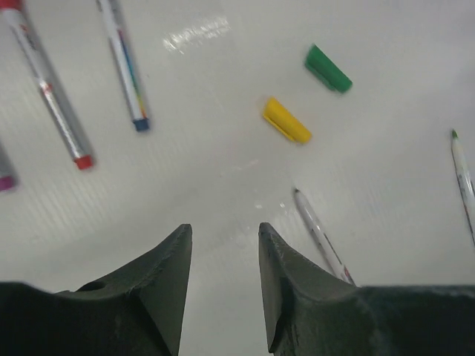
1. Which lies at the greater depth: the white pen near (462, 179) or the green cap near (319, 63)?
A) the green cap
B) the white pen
B
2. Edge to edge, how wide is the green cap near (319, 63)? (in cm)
1.5 cm
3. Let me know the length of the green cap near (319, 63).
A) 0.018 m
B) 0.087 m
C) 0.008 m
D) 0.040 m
D
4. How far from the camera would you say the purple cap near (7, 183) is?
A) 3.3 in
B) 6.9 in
B
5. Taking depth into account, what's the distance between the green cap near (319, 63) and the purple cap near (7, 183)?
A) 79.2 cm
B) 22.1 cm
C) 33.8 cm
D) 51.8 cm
B
